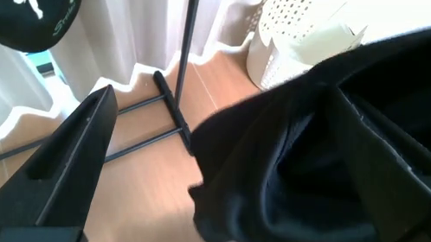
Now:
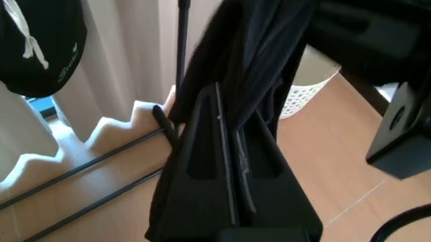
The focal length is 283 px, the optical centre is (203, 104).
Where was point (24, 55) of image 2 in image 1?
[15, 0]
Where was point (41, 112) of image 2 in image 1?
[38, 67]
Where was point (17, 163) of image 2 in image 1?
[10, 115]
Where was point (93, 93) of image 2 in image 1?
[93, 52]
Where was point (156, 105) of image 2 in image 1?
[157, 71]
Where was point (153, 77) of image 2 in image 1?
[157, 40]
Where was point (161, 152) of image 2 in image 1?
[159, 120]
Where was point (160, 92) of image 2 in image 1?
[163, 57]
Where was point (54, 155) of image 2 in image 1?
[48, 110]
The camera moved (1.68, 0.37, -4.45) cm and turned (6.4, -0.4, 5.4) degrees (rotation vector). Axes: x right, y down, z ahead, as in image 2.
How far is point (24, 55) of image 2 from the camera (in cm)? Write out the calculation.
Same point in image 1: (15, 0)
Lens distortion: small
Without the rotation = (15, 0) rotated by (-6.4, 0.4, -5.4) degrees = (16, 52)
Parallax in x = 16 − 24 = -8 px, too small to triangulate
Depth by eye ≈ 44.6 cm
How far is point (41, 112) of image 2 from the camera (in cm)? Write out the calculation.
Same point in image 1: (38, 67)
Lens distortion: small
Without the rotation = (38, 67) rotated by (-6.4, 0.4, -5.4) degrees = (40, 114)
Parallax in y = 114 − 112 = 2 px, too small to triangulate
Depth by eye ≈ 117.0 cm
